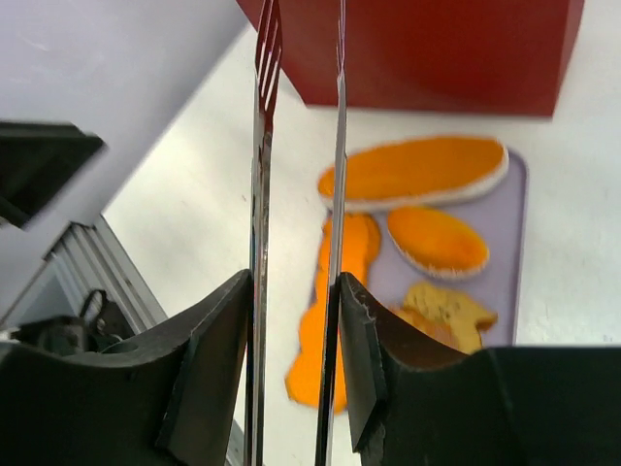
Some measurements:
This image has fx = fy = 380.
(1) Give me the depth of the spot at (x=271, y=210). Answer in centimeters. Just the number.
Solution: 53.6
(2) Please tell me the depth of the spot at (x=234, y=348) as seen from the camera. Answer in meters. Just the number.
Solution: 0.114
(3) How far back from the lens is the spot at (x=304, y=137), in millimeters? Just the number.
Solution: 547
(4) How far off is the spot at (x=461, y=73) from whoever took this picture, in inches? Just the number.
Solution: 14.9
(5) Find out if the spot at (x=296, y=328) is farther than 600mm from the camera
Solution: nope
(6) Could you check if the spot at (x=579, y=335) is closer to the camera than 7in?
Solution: nope
